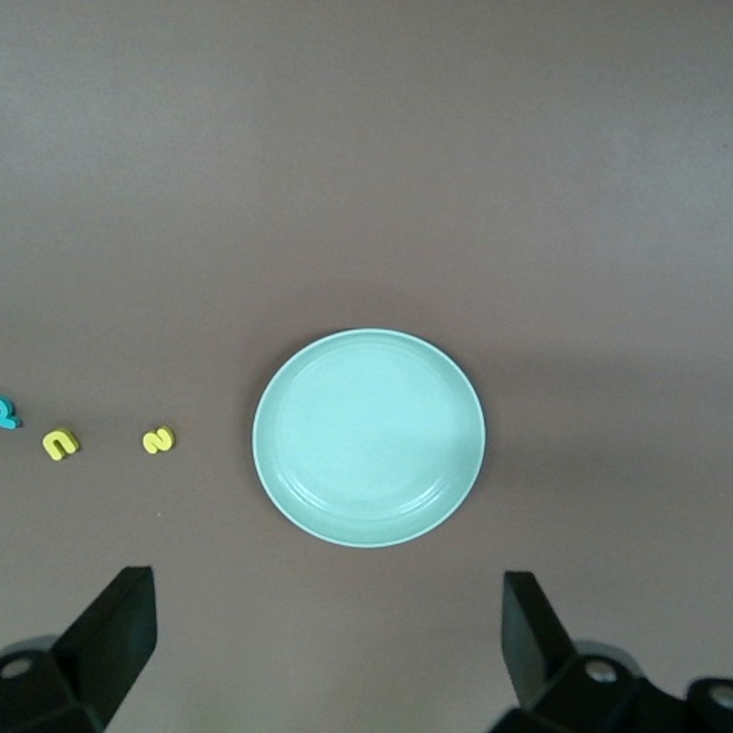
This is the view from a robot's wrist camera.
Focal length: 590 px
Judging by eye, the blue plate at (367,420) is 52.3 centimetres from the camera.
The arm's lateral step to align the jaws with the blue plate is 0.9 centimetres to the right.
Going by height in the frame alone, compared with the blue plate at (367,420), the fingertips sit lower.
